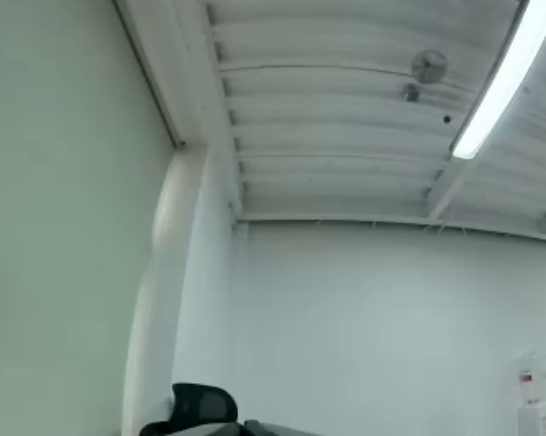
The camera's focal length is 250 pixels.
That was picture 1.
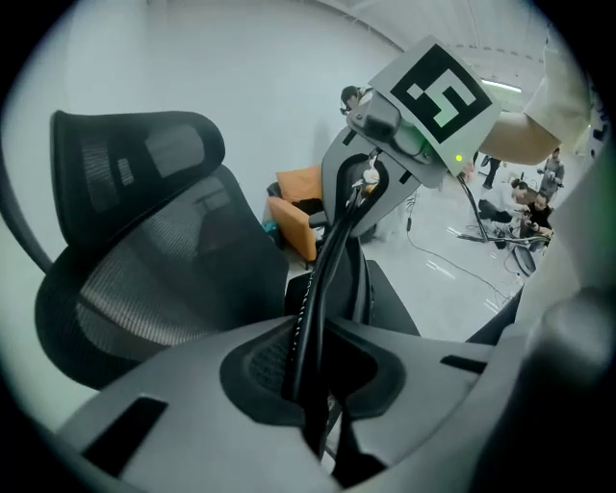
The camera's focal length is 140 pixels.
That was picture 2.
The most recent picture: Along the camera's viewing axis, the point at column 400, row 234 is 1.5 m out.
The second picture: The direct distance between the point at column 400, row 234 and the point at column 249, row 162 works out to 1.8 m.
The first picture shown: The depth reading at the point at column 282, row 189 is 2.5 m.
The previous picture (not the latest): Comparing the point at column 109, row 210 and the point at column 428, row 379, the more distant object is the point at column 428, row 379.
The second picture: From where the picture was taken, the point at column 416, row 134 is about 0.1 m away.
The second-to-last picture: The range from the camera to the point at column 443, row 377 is 1.7 m.
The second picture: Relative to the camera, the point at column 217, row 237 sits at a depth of 0.3 m.
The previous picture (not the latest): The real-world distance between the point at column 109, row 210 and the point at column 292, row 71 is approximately 1.4 m.
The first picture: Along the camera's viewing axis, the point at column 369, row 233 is 2.6 m out.
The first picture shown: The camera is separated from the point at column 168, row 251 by 1.2 m.
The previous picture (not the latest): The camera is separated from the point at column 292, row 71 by 1.7 m.
